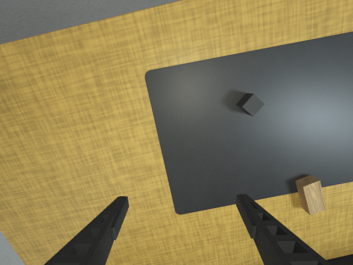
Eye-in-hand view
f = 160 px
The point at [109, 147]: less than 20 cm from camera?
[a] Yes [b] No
b
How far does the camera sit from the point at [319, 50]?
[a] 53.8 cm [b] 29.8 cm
b
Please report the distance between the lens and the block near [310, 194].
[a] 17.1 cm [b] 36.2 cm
b
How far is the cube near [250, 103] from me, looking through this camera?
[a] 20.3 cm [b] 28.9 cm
b
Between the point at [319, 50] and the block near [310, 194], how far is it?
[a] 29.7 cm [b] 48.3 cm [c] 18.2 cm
a
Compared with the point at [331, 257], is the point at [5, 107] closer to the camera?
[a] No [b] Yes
b
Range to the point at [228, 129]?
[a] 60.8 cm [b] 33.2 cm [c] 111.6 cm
b
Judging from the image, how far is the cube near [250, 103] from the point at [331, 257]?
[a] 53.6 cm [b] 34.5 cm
a
